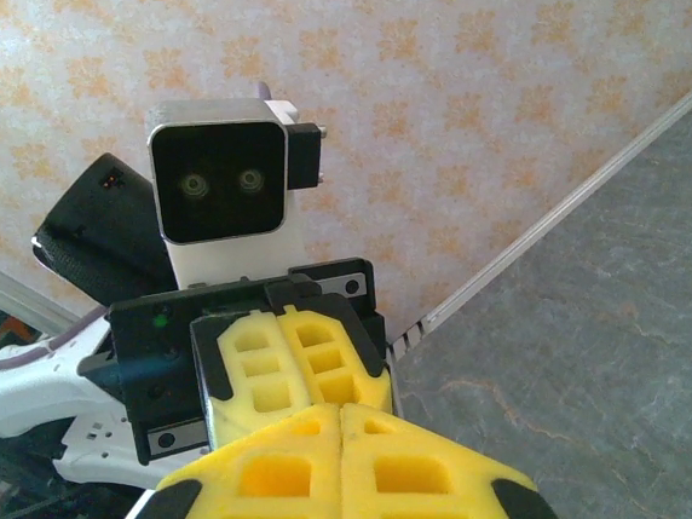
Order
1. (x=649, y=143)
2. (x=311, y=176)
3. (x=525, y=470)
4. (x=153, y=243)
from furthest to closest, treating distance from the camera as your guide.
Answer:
1. (x=649, y=143)
2. (x=525, y=470)
3. (x=153, y=243)
4. (x=311, y=176)

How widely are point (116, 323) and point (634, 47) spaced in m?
0.685

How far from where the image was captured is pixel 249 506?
59 millimetres

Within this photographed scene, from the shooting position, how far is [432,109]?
61.4cm

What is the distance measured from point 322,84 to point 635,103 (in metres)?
0.419

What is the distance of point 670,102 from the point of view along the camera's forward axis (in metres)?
0.625

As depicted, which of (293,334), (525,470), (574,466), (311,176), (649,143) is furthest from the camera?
(649,143)

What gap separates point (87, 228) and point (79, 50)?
0.431 meters

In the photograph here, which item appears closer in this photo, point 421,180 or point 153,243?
point 153,243

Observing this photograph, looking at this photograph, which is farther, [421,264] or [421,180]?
[421,264]

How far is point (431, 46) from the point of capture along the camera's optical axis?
0.577 meters

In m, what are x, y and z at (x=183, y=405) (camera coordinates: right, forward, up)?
(-0.060, 0.174, -0.054)

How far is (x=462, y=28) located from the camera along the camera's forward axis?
1.863 feet

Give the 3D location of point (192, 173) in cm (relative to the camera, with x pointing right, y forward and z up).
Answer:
(-4.8, 14.7, 2.7)

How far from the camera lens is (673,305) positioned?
0.410 meters

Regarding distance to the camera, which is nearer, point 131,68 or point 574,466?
point 574,466

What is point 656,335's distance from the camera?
405 mm

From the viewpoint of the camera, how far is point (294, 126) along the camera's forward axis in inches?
6.60

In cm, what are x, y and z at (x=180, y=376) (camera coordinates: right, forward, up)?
(-5.9, 16.9, -4.2)

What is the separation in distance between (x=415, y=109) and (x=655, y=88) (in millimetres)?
319

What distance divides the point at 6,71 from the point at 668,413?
0.773 m

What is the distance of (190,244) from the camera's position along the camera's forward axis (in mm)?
170

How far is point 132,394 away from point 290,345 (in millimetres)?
67
